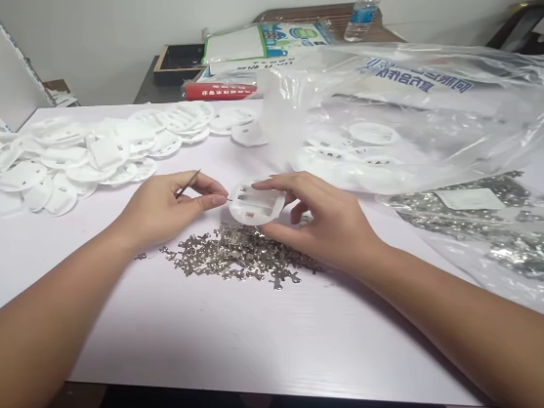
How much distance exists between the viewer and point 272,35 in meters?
0.956

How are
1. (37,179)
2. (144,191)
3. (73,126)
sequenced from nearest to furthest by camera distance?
(144,191) → (37,179) → (73,126)

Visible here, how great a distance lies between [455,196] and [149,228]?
0.382 meters

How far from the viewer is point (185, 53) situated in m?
1.026

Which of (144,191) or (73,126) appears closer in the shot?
(144,191)

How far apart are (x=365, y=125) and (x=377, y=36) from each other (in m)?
0.816

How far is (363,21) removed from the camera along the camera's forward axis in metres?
0.960

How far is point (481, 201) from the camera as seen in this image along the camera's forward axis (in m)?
0.462

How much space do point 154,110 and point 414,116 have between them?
399 mm

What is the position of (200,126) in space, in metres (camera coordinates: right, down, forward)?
(-0.114, -0.164, 0.471)

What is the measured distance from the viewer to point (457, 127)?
50.0cm

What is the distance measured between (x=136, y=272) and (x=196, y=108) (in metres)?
0.341

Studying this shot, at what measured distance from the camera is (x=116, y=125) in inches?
16.35

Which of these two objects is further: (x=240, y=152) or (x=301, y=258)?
(x=240, y=152)

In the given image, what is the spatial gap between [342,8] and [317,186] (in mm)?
1255

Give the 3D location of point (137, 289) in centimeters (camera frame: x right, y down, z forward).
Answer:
(-14.1, 12.1, 30.4)

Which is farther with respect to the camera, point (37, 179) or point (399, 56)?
point (399, 56)

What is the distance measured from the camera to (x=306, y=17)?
108.5cm

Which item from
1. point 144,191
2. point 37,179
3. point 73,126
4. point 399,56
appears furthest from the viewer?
point 399,56

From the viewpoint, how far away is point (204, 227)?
37.3 centimetres

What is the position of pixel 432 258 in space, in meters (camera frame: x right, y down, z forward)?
(0.159, 0.076, 0.392)

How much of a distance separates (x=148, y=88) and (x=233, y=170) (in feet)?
2.125

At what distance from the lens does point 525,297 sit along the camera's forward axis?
37.2 cm
